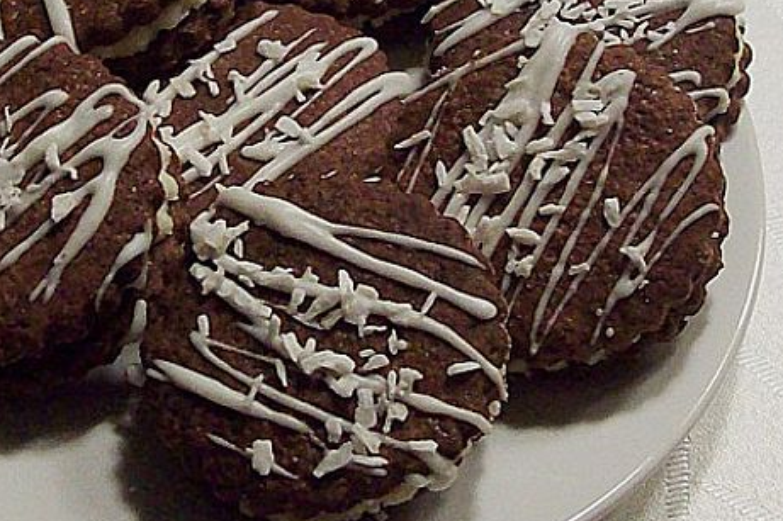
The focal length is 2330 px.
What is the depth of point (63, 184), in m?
0.398
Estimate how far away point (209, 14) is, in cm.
44.8
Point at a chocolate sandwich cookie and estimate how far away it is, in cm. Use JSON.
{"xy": [323, 352], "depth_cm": 37.7}
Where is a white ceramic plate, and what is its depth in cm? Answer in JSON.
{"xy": [95, 459], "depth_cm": 39.4}
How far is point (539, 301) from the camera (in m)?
0.397
